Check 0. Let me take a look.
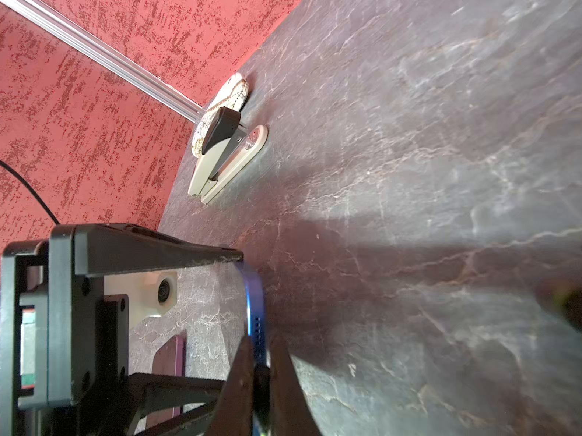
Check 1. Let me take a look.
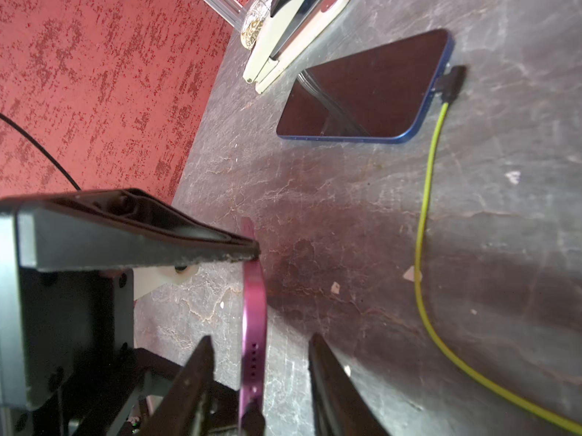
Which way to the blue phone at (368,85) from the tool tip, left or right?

right

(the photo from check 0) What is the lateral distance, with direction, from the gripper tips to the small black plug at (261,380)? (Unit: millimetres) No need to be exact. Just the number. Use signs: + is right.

+1

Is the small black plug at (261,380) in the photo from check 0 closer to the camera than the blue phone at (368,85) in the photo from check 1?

Yes.

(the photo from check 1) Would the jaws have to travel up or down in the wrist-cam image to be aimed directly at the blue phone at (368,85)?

up

